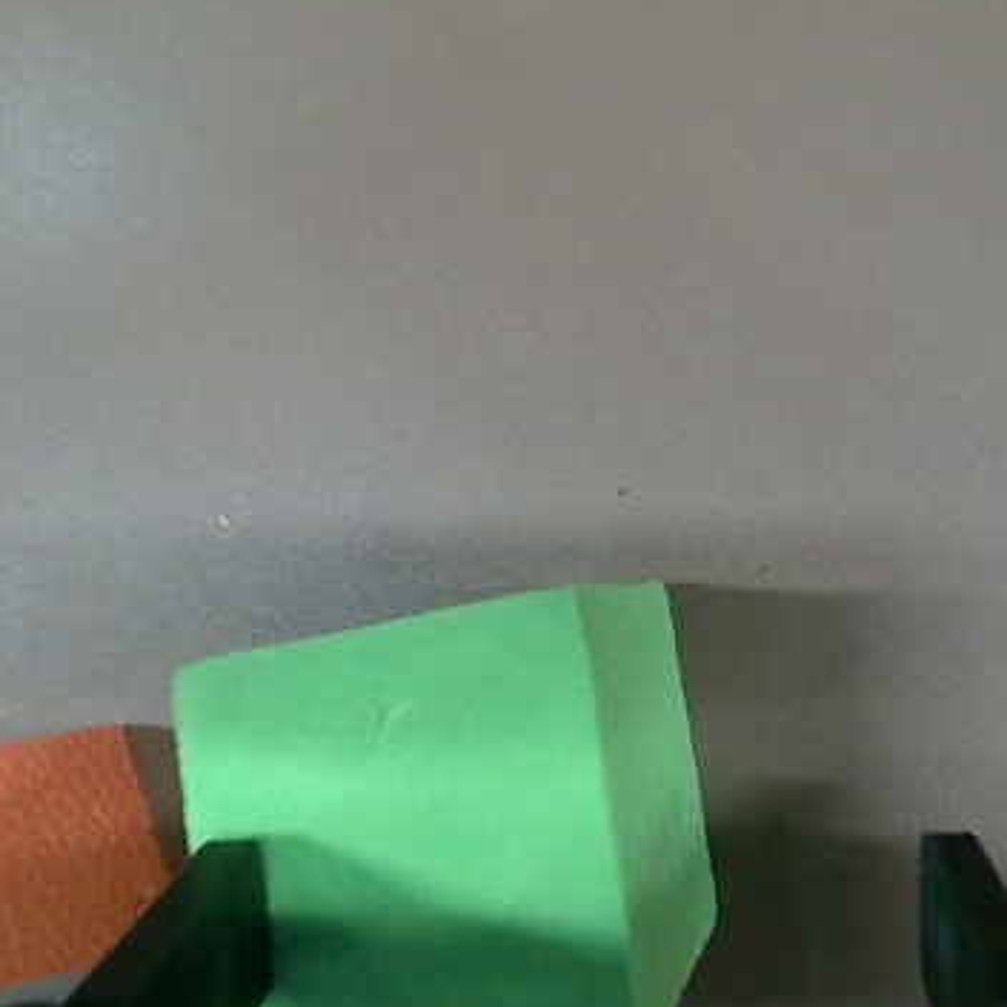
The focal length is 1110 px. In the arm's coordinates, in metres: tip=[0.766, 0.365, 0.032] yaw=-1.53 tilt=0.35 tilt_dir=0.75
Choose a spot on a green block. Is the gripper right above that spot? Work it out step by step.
Green block: pixel (450, 848)
Where the gripper would land: (597, 853)
Offset right in the picture ≈ -0.011 m
Offset up in the picture ≈ 0.005 m
Picture right, in the arm's axes = (cos(yaw), sin(yaw)) = (cos(-1.53), sin(-1.53)) = (0.041, -0.999)
Picture up, in the arm's axes = (-sin(yaw), cos(yaw)) = (0.999, 0.041)
Move = offset right · picture right + offset up · picture up = -0.011 · (0.041, -0.999) + 0.005 · (0.999, 0.041) = (0.005, 0.011) m
Target = tip + move = (0.766, 0.365) + (0.005, 0.011) = (0.771, 0.376) m
Distance to move = √(0.005² + 0.011²) = 0.012 m
Lined up (within 0.02 m)? 0.012 < 0.02, so yes
